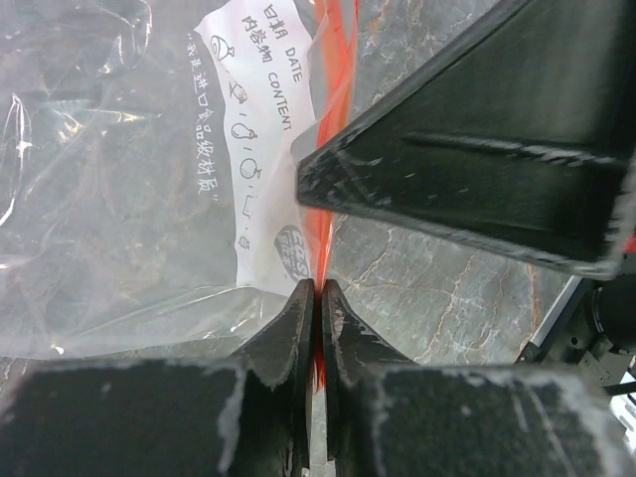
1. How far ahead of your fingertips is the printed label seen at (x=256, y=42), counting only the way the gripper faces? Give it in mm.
218 mm
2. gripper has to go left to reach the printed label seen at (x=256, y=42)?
Yes
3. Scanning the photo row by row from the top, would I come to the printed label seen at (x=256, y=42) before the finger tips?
Yes
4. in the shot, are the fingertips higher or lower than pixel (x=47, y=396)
Higher
